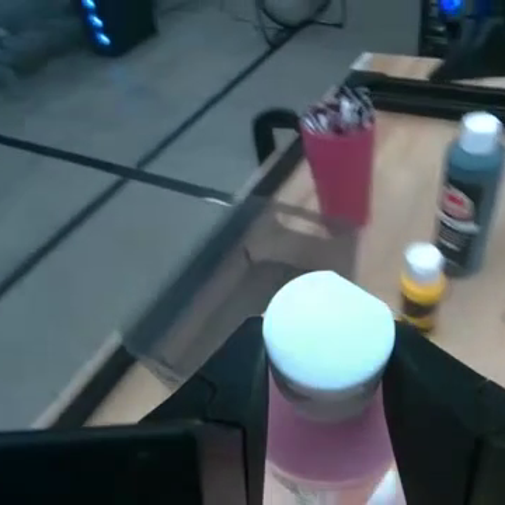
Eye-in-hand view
Q1. Which way does the grey-blue bottle located at (477, 152) travel if it's shoved inward, toward the photo's middle, right or left? Format: JSON
A1. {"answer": "left"}

Q2. To crop this photo so the white cap located at (327, 320) is cut out but the grey-blue bottle located at (477, 152) stays in, which side should be trimmed: right or left? Format: JSON
A2. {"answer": "left"}

Q3. To move the red cup farther from the frame's centre, would a right or left pan of the camera help? Format: JSON
A3. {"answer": "left"}

Q4. Suppose you skip the grey-blue bottle located at (477, 152) except when it is farther from the camera than the white cap located at (327, 320). Do you skip the grey-blue bottle located at (477, 152)? Format: JSON
A4. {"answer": "no"}

Q5. Which way should the red cup be pushed to move it toward the nearest side edge of the photo, right or left? Format: JSON
A5. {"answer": "right"}

Q6. If this image were a map with north pointing down, which of the red cup or the white cap located at (327, 320) would lie further north? Format: JSON
A6. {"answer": "the white cap"}

